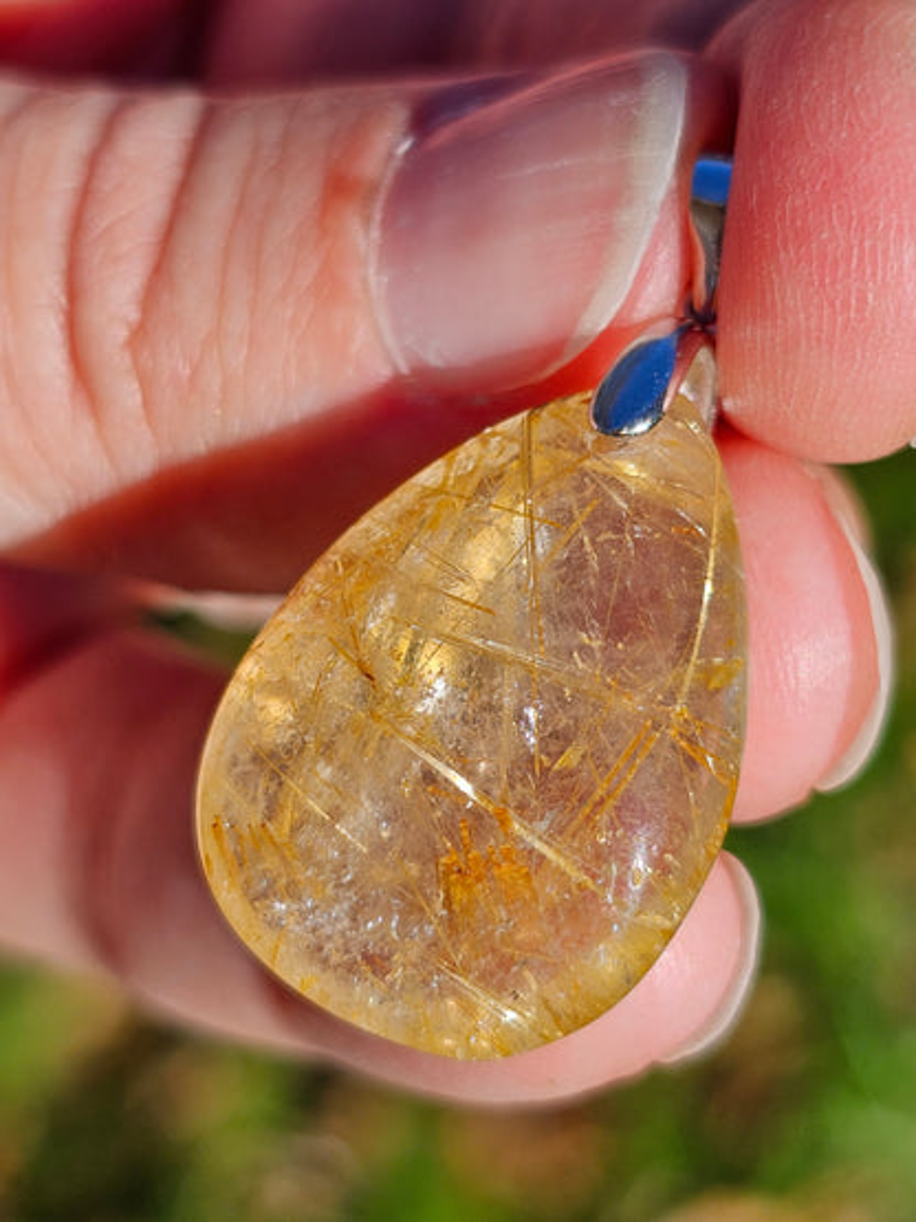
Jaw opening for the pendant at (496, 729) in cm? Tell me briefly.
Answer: The true width of the pendant at (496, 729) is 2.0 centimeters.
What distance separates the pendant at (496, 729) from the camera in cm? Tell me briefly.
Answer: The pendant at (496, 729) lies at roughly 8.5 centimeters from the camera.
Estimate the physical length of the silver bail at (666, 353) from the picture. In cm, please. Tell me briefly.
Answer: Measured end to end, the silver bail at (666, 353) is approximately 1.2 centimeters.
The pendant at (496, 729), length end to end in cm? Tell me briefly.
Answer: The estimated length of the pendant at (496, 729) is 3.0 centimeters.
